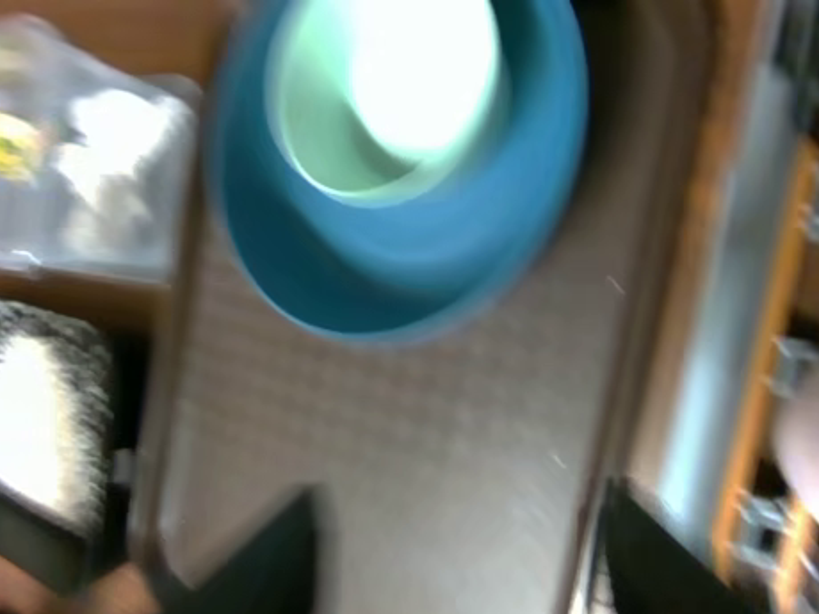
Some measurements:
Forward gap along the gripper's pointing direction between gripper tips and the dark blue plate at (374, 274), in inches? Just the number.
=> 8.8
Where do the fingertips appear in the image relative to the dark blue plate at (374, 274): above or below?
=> below
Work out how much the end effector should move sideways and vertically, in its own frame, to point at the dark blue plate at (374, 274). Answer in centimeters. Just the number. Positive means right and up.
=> [-4.3, -3.8]
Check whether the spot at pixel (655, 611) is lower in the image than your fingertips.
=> yes
